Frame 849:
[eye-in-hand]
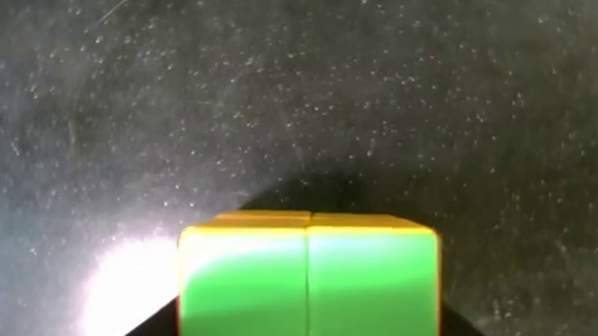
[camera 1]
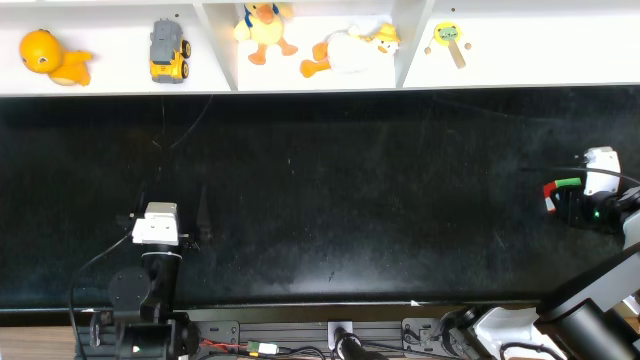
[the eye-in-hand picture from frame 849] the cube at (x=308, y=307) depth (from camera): 73 millimeters
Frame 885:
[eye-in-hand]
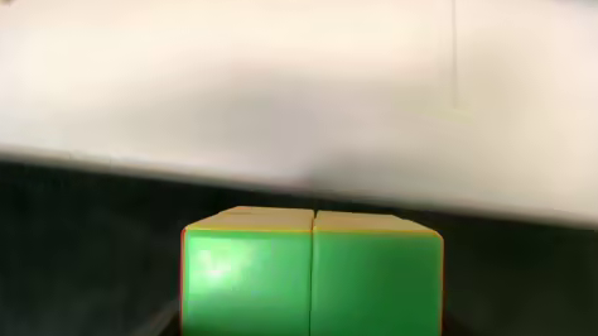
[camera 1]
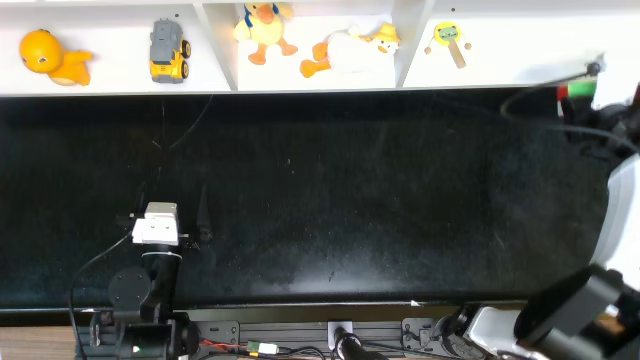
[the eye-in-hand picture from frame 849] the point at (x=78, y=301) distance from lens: 130 millimeters
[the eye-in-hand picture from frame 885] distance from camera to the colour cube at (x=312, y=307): 74 millimeters
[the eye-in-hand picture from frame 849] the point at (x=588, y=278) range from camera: 123 millimeters
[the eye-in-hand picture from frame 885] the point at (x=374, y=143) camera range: 208 millimeters
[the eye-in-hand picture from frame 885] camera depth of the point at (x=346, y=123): 210 millimeters
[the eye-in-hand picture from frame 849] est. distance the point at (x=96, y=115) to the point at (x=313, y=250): 97 millimeters
